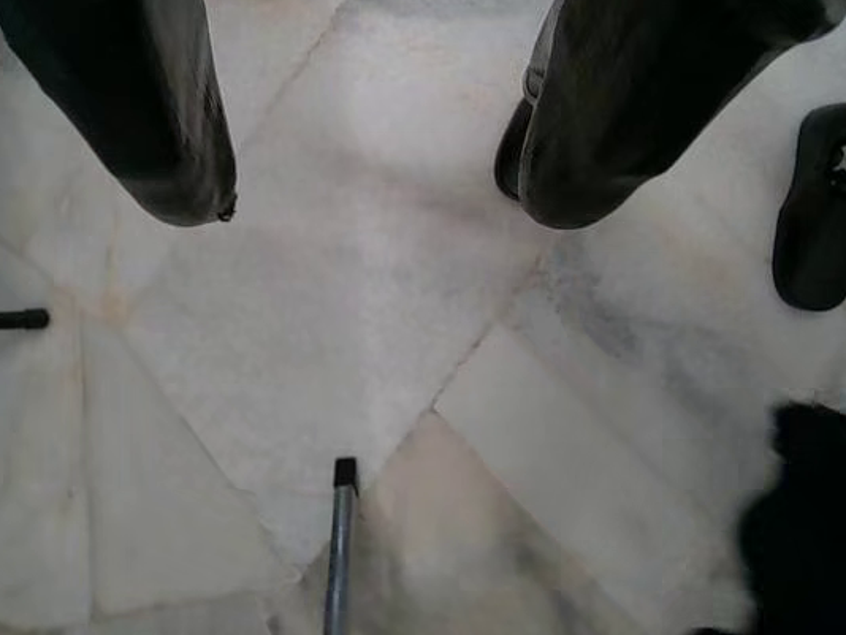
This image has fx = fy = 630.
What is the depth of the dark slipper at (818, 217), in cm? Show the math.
True span ≈ 18.4 cm
Endpoints: (818, 108), (818, 311)
Span in the image = 311 - 108 = 203 px
Depth = focal length * true span / span in the image = 630 * 18.4 / 203 = 57.1 cm
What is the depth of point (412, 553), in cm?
60.6
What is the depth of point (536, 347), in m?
0.598
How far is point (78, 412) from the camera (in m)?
0.685
